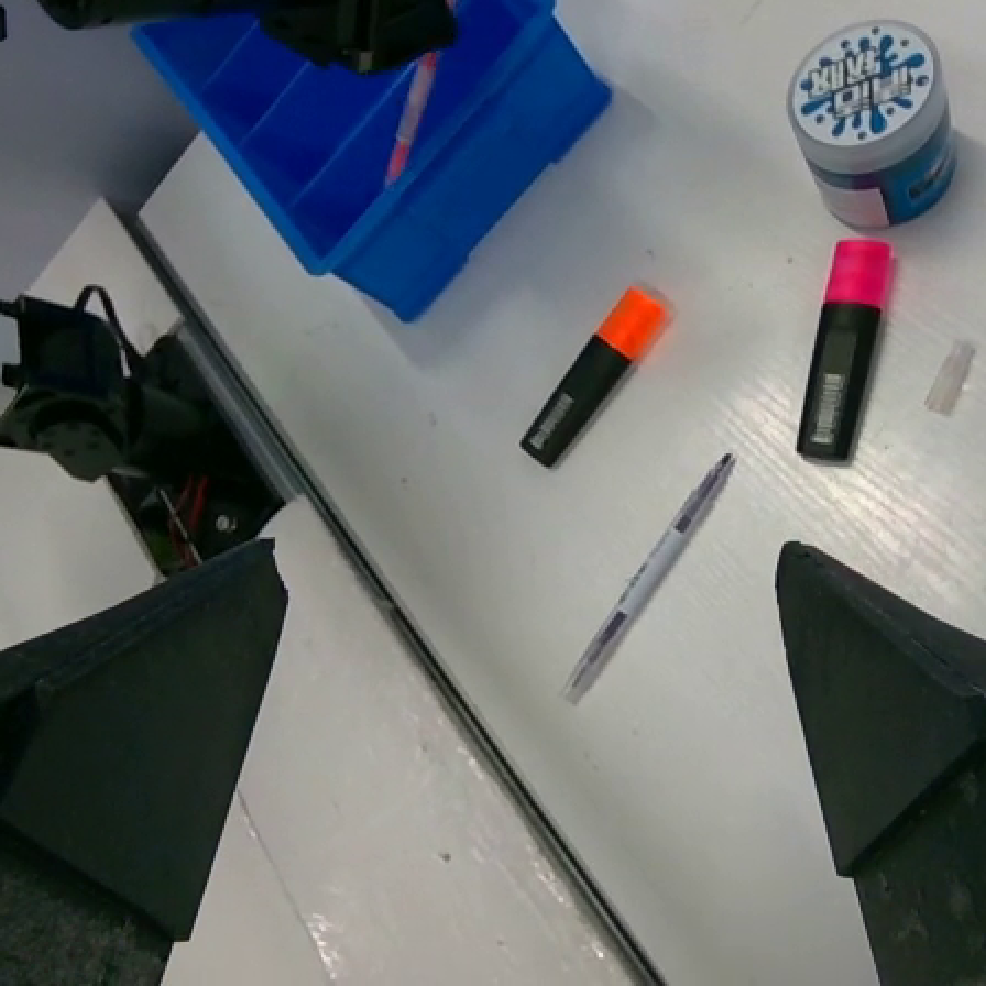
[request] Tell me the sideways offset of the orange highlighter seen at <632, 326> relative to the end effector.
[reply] 4.2 centimetres right
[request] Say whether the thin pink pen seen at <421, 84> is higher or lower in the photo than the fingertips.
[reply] higher
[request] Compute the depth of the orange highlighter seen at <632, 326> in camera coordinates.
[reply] about 45.4 centimetres
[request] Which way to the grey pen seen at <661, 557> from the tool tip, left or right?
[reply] right
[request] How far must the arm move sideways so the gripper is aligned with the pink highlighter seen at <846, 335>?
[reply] 13.6 centimetres right
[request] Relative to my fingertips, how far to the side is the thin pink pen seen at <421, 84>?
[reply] 7.0 centimetres left
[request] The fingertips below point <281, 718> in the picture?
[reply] no
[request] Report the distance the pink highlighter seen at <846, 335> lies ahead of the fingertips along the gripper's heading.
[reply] about 21.6 centimetres
